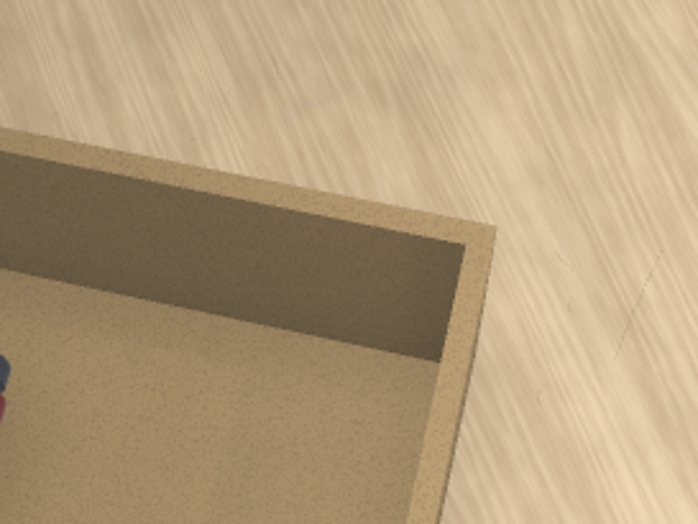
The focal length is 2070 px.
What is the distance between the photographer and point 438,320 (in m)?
1.015

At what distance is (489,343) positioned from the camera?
108.0cm

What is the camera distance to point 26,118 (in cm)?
112.7

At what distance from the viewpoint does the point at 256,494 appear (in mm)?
1048

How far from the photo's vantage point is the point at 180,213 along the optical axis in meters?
0.958
